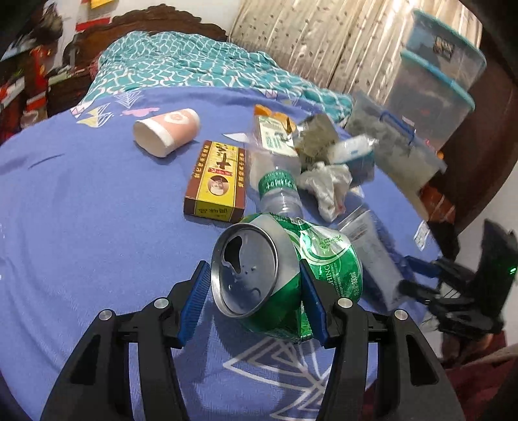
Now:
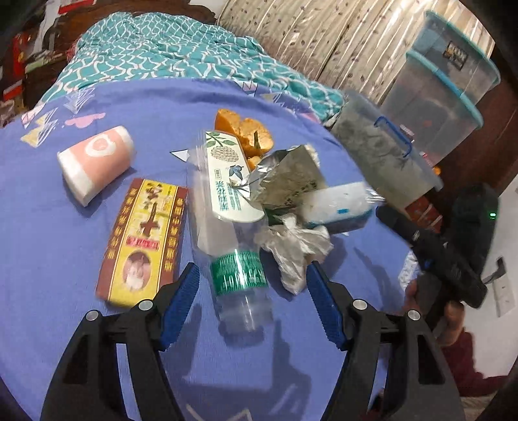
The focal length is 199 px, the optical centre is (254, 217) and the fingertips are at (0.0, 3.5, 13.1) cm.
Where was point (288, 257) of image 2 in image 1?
[322, 185]
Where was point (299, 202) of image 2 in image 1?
[325, 153]
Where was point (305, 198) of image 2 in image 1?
[328, 149]
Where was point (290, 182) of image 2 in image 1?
[318, 138]
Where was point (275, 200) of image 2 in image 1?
[308, 152]
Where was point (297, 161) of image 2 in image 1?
[321, 122]
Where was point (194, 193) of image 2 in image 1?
[249, 151]
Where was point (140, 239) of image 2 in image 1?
[218, 170]
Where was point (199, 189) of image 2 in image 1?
[253, 146]
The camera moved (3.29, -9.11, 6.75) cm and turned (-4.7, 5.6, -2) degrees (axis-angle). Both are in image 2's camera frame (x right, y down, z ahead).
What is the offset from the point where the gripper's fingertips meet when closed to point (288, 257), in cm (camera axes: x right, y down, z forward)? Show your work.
Match in image 1: (322, 185)
Lens distortion: small
With the camera's turn undone = (322, 185) rotated by (4.7, -5.6, 2) degrees = (303, 171)
Parallax in y = 171 - 257 = -86 px
Pixels from centre = 171 - 217 = -46 px
Depth = (focal length · move down - pixels from centre · move ahead) / parallax = (199 · (-9.11) - (-46) · 6.75) / (-86) = (-1812.89 - (-310.5)) / (-86) = -1502.39 / (-86) = 17.5 cm
Right of the camera = (x - centre x) · depth / focal length = (288 - 254) · 17.5 / 199 = 3.0 cm
Down from the camera = (y - centre y) · depth / focal length = (257 - 217) · 17.5 / 199 = 3.5 cm
Offset = (right, down, depth) - fingertips = (3.0, 3.5, 17.5) - (0.0, 3.5, 13.1) = (3.0, 0.0, 4.4) cm
If I closed now, would that point be between the fingertips? no
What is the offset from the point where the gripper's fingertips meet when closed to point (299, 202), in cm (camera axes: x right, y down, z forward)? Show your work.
Match in image 1: (325, 153)
Lens distortion: too large to triangulate
Estimated depth ≈ 17.9 cm
Right of the camera ≈ 4.2 cm
Down from the camera ≈ -1.4 cm
Offset = (right, down, depth) - fingertips = (4.2, -1.4, 17.9) - (0.0, 3.5, 13.1) = (4.2, -4.9, 4.8) cm
If I closed now, would that point be between the fingertips? no
